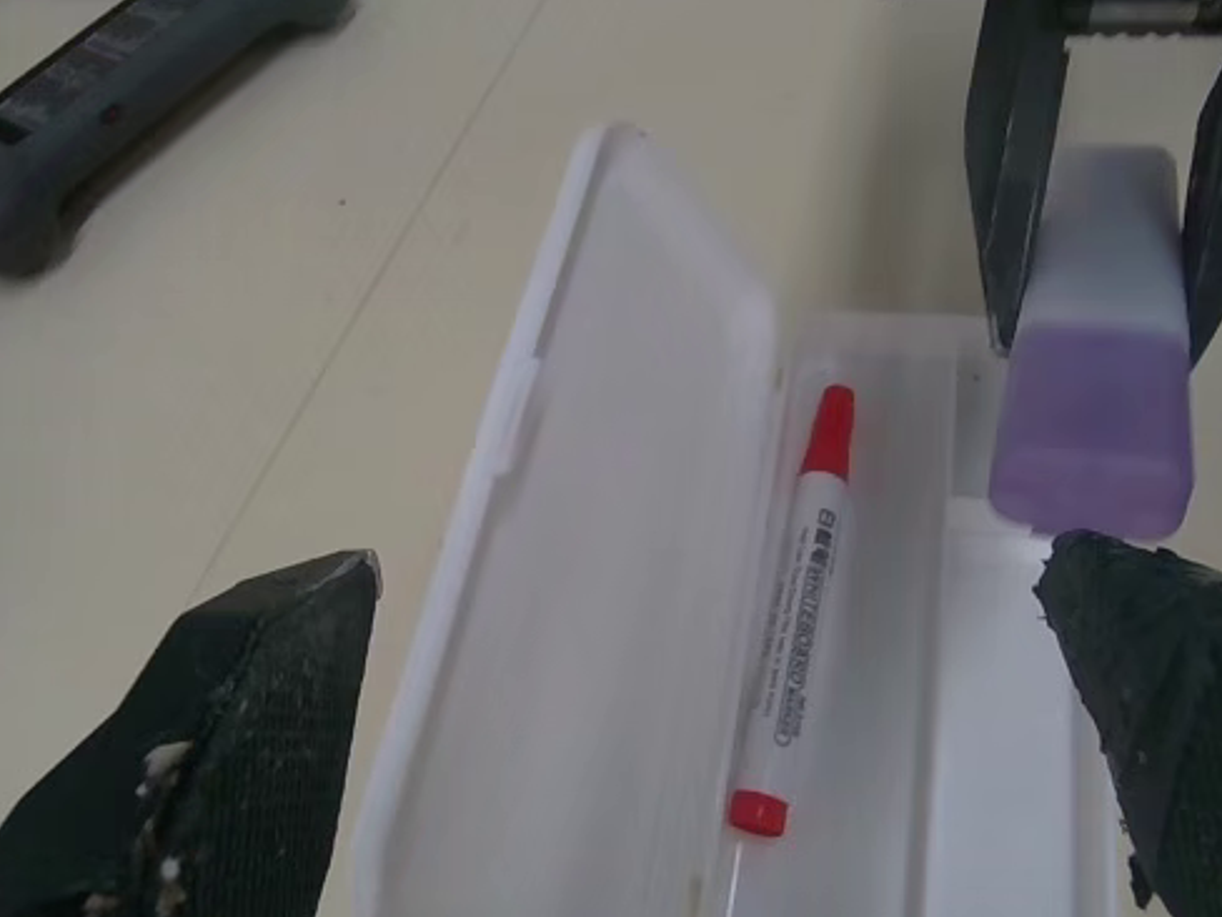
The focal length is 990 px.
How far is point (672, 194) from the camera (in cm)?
25.8
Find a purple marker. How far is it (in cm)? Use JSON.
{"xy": [1098, 377], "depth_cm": 15.4}
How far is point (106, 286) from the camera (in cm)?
39.4
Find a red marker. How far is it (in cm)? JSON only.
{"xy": [790, 612], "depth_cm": 25.0}
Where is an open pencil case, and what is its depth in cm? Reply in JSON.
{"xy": [584, 712], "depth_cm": 20.7}
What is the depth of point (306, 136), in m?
0.418
